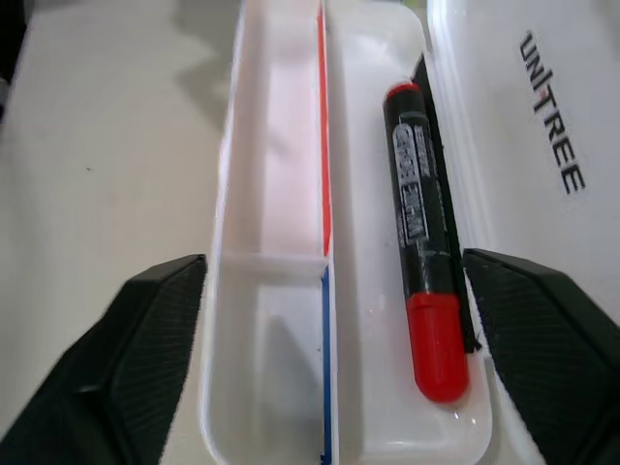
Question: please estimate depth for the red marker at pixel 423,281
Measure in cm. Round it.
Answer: Approximately 13cm.

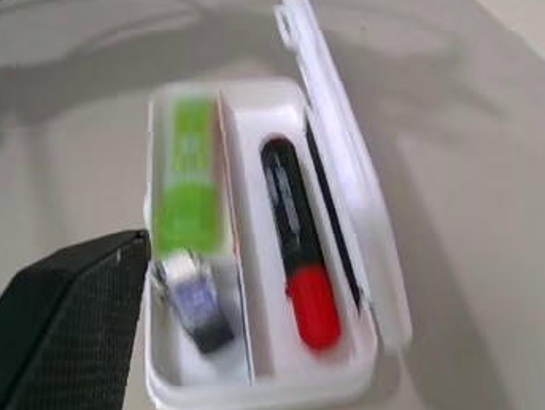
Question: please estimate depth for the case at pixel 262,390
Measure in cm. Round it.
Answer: Approximately 23cm.

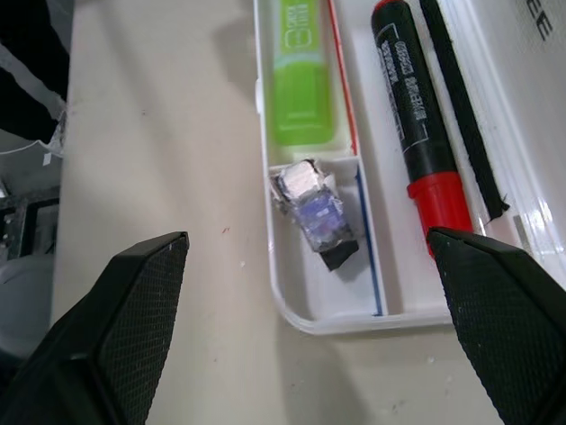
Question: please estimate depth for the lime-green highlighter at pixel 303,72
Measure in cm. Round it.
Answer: Approximately 16cm.

